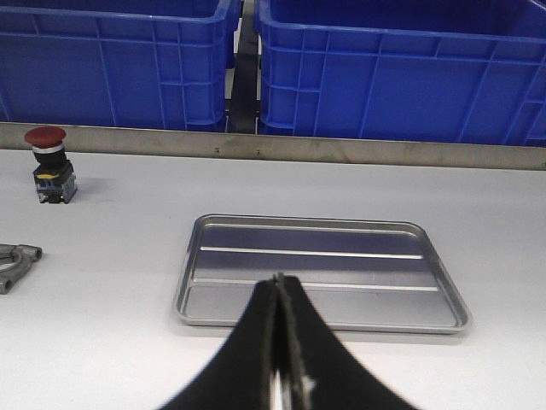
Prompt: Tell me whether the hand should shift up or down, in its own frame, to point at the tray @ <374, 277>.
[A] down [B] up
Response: A

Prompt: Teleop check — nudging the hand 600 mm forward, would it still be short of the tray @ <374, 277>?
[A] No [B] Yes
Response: A

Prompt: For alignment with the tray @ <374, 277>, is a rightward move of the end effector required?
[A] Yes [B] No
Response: A

